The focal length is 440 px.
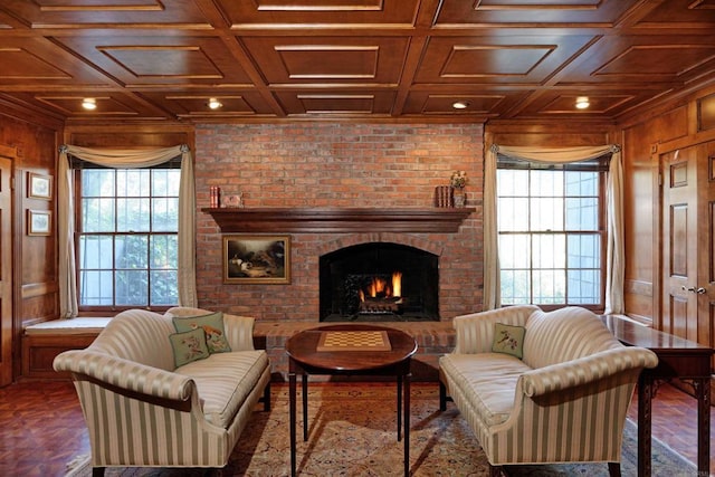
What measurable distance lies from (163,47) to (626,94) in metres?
4.03

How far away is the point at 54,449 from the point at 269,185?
3.02 metres

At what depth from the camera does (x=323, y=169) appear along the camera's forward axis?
5000 mm

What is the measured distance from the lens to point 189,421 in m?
2.39

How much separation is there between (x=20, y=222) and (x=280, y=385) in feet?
10.2

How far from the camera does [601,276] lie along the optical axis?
523 centimetres

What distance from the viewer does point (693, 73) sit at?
364cm

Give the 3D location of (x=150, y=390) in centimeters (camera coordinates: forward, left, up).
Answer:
(228, 106, -78)

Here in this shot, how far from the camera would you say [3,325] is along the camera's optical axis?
4.31m

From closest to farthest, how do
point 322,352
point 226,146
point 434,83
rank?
1. point 322,352
2. point 434,83
3. point 226,146

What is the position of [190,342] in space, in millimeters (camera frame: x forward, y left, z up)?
(3395, 1277, -794)

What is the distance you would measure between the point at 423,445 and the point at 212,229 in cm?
326

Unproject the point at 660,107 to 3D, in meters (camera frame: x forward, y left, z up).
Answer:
(4.40, -3.00, 1.29)

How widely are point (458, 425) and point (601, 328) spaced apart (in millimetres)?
1310

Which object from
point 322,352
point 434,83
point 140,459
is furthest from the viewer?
point 434,83

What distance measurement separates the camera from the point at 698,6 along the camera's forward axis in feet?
8.30

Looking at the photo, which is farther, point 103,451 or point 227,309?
point 227,309

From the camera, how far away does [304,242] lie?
16.5 ft

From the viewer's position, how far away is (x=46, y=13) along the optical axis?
2.60 m

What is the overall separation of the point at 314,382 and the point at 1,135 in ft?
12.6

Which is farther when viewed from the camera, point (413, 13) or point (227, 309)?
point (227, 309)

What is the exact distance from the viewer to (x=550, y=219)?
5.31 meters

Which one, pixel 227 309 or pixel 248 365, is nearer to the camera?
pixel 248 365
